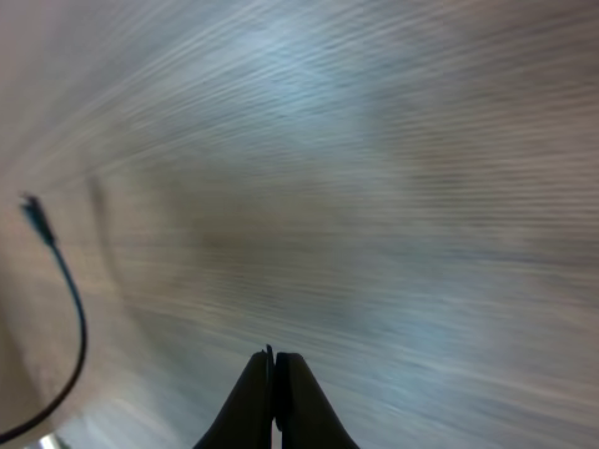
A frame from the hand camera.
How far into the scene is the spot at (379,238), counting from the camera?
5.8 in.

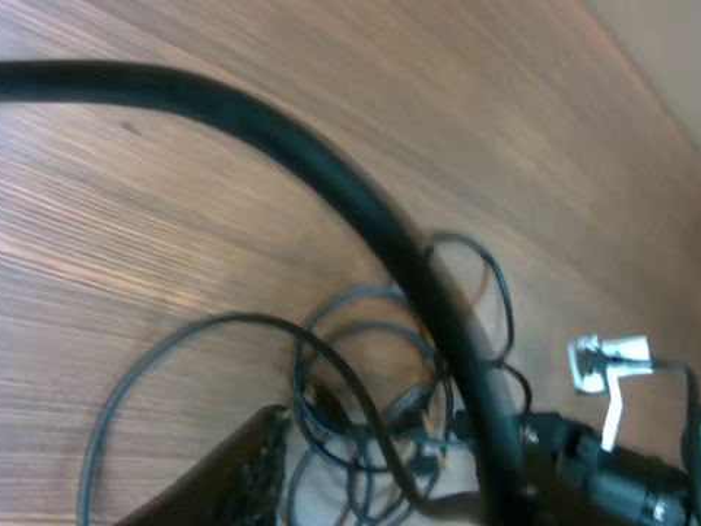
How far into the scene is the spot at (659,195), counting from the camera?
21.0 in.

